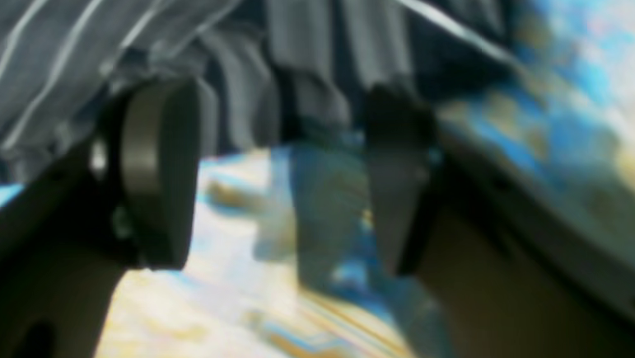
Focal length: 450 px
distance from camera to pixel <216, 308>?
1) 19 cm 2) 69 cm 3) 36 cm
1
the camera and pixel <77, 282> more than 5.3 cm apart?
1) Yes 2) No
1
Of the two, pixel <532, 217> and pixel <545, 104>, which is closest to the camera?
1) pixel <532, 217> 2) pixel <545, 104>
1
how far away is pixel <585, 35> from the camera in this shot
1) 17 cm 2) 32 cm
1
